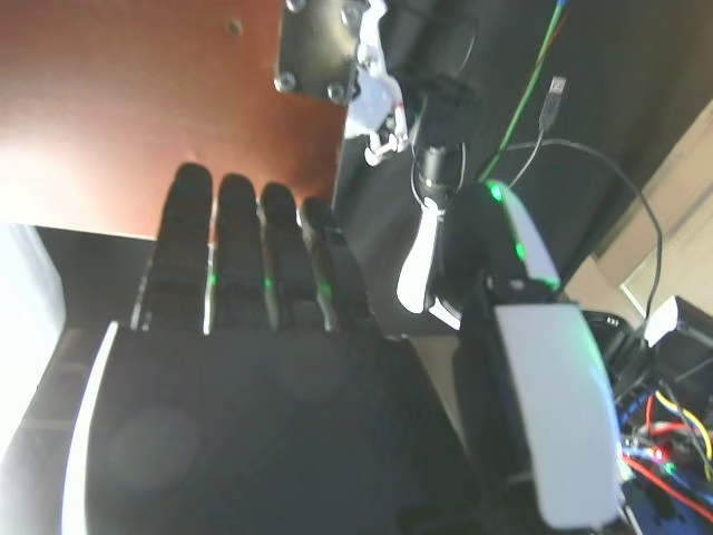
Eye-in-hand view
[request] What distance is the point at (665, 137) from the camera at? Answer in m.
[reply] around 0.906 m
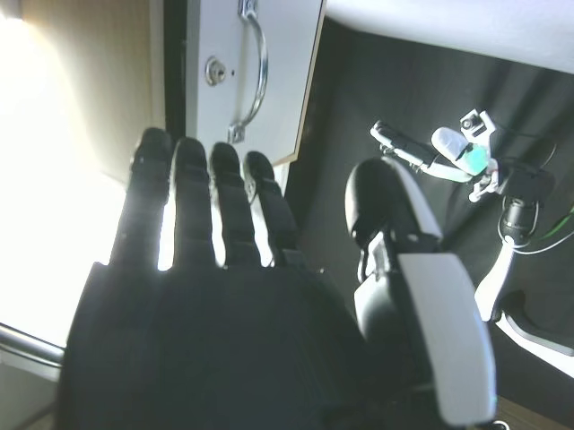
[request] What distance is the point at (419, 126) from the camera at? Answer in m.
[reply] around 0.913 m
